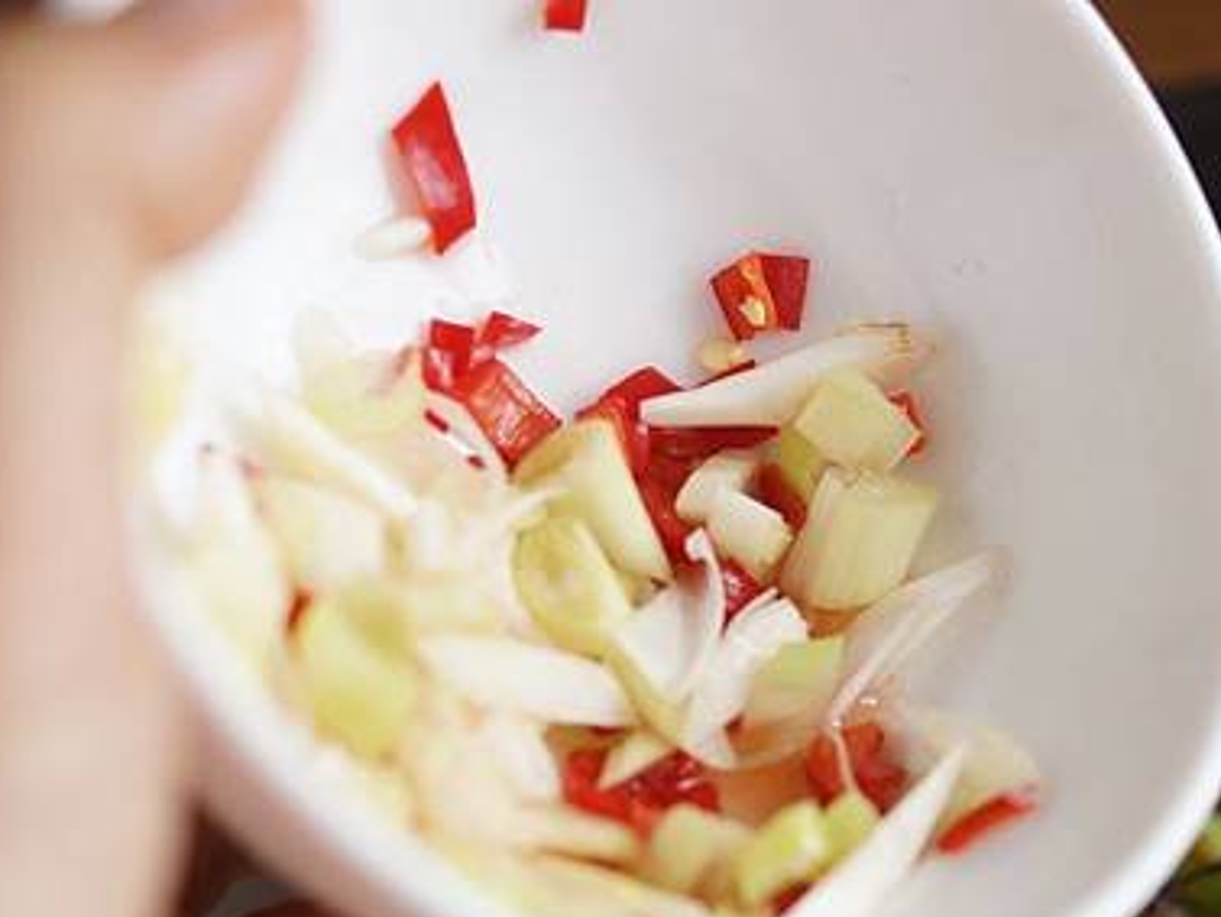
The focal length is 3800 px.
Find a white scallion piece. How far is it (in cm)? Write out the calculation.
Pixel: (791, 380)
Edges: (649, 422), (924, 341)
Size in pixels = sqrt((924 - 649)^2 + (422 - 341)^2) = 287 px
Actual size ≈ 3.1 cm
Distance from the camera = focal length * actual size / size in pixels = 3800 * 3.1 / 287 = 41.0 cm
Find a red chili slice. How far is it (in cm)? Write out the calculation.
Pixel: (435, 166)
Edges: (425, 92), (451, 244)
Size in pixels = sqrt((451 - 425)^2 + (244 - 92)^2) = 154 px
Actual size ≈ 1.6 cm
Distance from the camera = focal length * actual size / size in pixels = 3800 * 1.6 / 154 = 39.5 cm
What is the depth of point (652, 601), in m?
0.40
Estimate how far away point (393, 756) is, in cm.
35.8
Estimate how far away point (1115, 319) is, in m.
0.41
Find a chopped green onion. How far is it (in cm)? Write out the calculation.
Pixel: (357, 669)
Edges: (344, 591), (374, 756)
Size in pixels = sqrt((374 - 344)^2 + (756 - 591)^2) = 168 px
Actual size ≈ 1.6 cm
Distance from the camera = focal length * actual size / size in pixels = 3800 * 1.6 / 168 = 36.2 cm
